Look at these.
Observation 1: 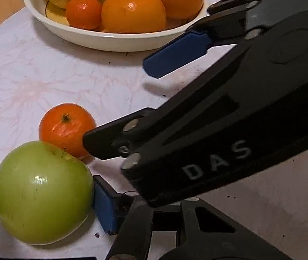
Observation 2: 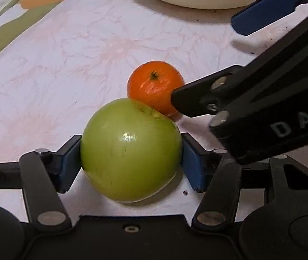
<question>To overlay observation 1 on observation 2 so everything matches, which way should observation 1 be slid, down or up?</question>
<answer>up</answer>
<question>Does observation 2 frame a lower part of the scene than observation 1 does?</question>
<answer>yes</answer>
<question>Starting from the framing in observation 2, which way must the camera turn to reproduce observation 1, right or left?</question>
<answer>right</answer>
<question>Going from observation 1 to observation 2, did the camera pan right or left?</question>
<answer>left</answer>
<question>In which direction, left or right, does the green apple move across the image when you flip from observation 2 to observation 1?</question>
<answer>left</answer>
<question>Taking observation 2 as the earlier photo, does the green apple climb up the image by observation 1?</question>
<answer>no</answer>
